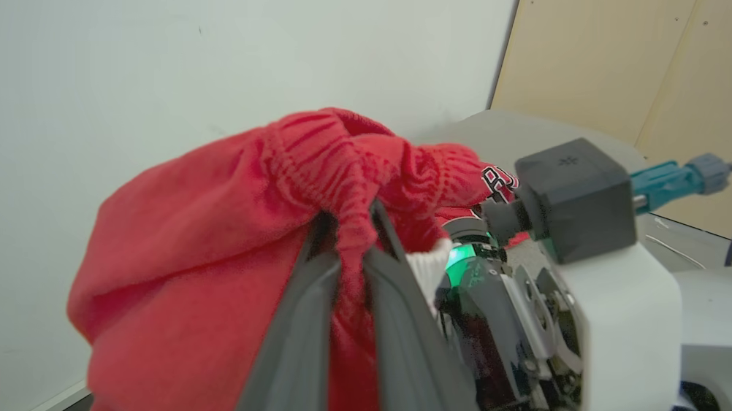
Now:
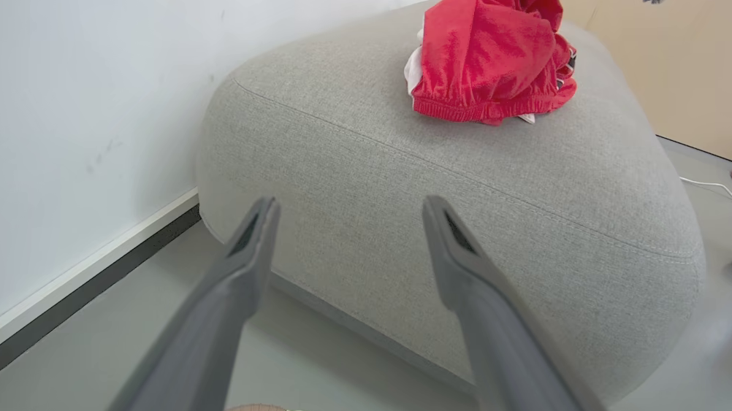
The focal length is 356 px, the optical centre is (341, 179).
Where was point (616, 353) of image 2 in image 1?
out of view
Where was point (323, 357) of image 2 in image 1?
out of view
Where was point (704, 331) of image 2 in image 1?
out of view
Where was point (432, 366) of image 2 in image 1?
out of view
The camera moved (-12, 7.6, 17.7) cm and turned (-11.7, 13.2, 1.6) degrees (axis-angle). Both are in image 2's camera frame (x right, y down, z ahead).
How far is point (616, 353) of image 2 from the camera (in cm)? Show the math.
Same point in image 1: out of view, so can't triangulate
Estimated depth ≈ 30.5 cm
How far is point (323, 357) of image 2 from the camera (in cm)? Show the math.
Same point in image 1: out of view, so can't triangulate
Estimated depth ≈ 50.0 cm
